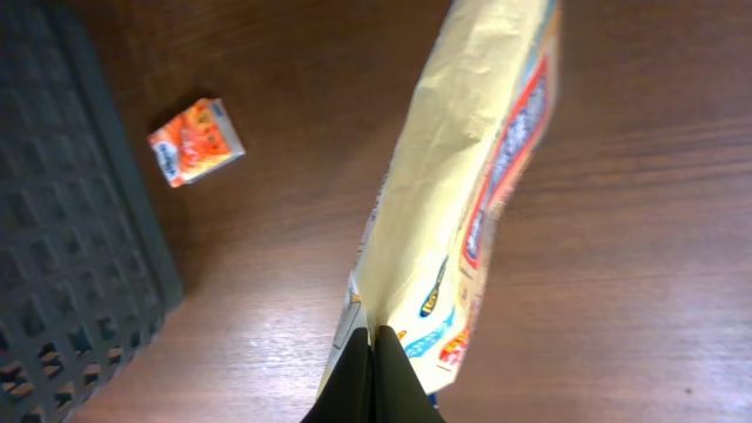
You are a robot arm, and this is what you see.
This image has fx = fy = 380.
The small orange box has a width of 5.5 cm.
